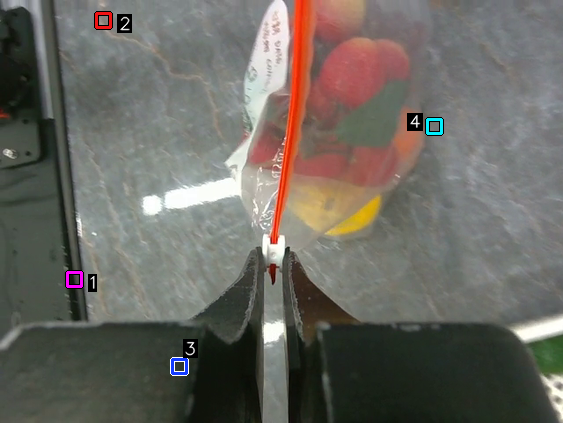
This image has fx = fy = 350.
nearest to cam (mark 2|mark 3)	Mark 3
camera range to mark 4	35.2 cm
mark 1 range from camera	38.8 cm
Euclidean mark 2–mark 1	31.2 cm
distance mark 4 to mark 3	37.6 cm
